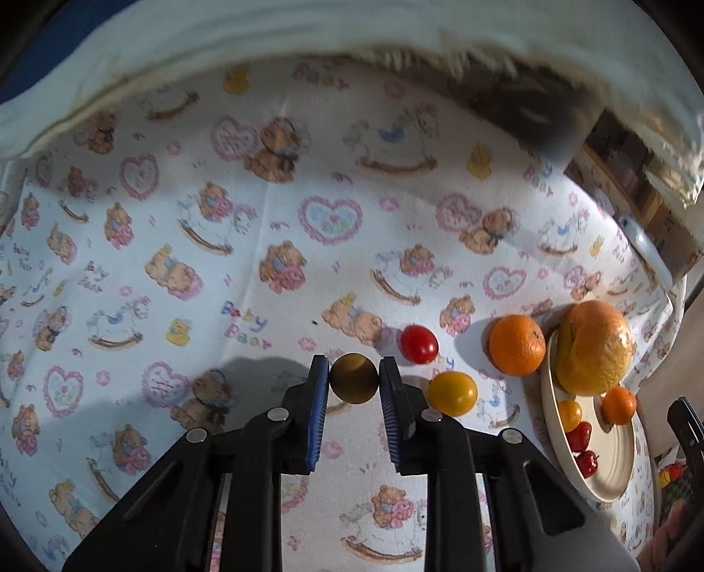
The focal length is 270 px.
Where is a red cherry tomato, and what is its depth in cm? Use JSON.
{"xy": [419, 344], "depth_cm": 16.2}
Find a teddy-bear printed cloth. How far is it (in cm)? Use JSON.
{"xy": [264, 220], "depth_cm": 15.0}
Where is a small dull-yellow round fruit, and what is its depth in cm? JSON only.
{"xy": [354, 384], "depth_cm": 11.6}
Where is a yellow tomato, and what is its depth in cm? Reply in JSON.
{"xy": [452, 393], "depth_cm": 13.6}
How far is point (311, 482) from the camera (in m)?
0.10
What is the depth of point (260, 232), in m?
0.15
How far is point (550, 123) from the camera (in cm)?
10.6
